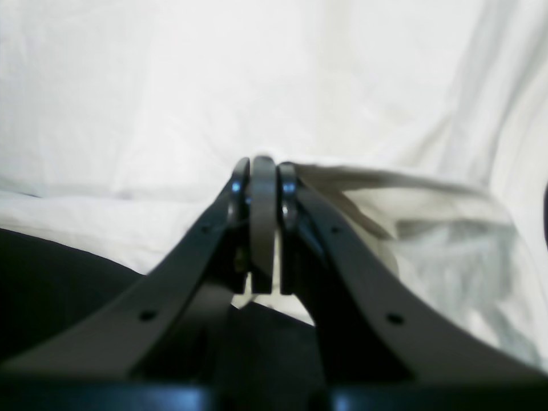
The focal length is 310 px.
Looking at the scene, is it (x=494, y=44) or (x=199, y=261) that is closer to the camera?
(x=199, y=261)

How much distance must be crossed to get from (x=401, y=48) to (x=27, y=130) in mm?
414

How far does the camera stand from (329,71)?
21.4 centimetres

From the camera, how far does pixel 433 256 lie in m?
0.177

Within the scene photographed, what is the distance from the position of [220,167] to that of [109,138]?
13.6 cm

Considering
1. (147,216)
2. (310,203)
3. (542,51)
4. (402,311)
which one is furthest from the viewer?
(147,216)

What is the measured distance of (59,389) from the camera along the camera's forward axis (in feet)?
0.122

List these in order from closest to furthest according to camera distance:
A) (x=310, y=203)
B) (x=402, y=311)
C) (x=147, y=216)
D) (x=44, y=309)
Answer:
(x=402, y=311) < (x=310, y=203) < (x=147, y=216) < (x=44, y=309)

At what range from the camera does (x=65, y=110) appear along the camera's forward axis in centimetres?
33.6

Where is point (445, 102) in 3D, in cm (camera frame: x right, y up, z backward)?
(10.2, 6.1, -18.6)

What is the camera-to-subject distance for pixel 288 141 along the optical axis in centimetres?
23.0

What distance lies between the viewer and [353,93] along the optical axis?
0.682 feet

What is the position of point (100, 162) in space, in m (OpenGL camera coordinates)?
(-0.179, 0.044, -0.318)

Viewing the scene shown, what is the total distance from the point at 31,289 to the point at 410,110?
18.49 inches

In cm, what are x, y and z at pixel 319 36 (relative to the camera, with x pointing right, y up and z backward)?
(3.1, 11.6, -21.5)

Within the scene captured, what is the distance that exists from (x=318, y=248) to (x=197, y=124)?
21.2 centimetres

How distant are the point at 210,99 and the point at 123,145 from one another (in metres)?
0.109

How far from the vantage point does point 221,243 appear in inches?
3.18

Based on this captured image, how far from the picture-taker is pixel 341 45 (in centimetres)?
20.9

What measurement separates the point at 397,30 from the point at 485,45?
5.0 cm

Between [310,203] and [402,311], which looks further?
[310,203]

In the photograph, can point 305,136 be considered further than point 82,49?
No

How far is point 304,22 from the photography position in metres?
0.218
